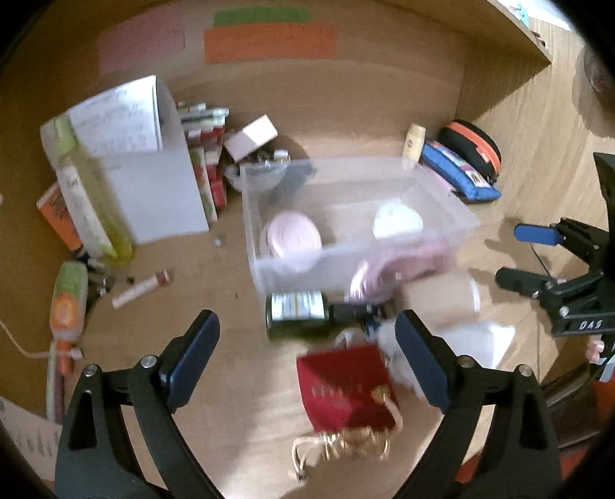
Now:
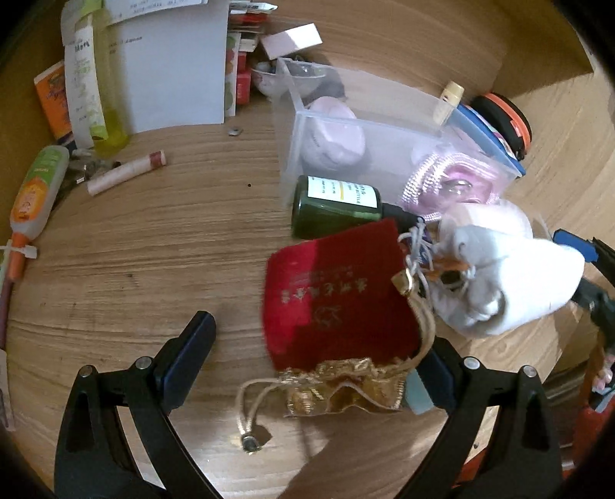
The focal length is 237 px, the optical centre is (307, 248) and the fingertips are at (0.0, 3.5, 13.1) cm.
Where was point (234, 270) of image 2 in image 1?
[236, 368]
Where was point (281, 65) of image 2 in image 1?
[243, 173]
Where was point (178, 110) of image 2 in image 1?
[168, 222]
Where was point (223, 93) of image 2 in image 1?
[201, 205]
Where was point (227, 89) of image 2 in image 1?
[204, 200]
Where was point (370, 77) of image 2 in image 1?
[328, 162]
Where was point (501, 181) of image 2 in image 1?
[453, 244]
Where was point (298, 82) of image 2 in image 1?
[263, 181]
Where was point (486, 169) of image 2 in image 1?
[426, 252]
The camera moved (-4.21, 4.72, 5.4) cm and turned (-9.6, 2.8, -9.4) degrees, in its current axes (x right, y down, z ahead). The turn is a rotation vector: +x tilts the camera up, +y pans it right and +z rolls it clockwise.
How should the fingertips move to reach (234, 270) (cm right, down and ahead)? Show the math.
In image 1: (236, 368)
Lens distortion: too large to triangulate
Depth ≈ 13.9 cm
Right of the camera ≈ -4.5 cm
Down from the camera ≈ 1.3 cm
Offset = (right, down, depth) − fingertips = (-4.5, 1.3, 13.9) − (0.0, 3.5, 13.1) = (-4.5, -2.2, 0.8) cm
If I closed now, would that point be between the fingertips? maybe
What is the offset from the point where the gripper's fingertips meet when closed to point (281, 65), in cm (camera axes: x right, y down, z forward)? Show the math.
In image 1: (243, 173)
Lens distortion: too large to triangulate
Depth ≈ 17.0 cm
Right of the camera ≈ -2.4 cm
Down from the camera ≈ -17.0 cm
Offset = (right, down, depth) − fingertips = (-2.4, -17.0, 17.0) − (0.0, 3.5, 13.1) = (-2.4, -20.5, 3.9) cm
If I closed now, would that point be between the fingertips? no
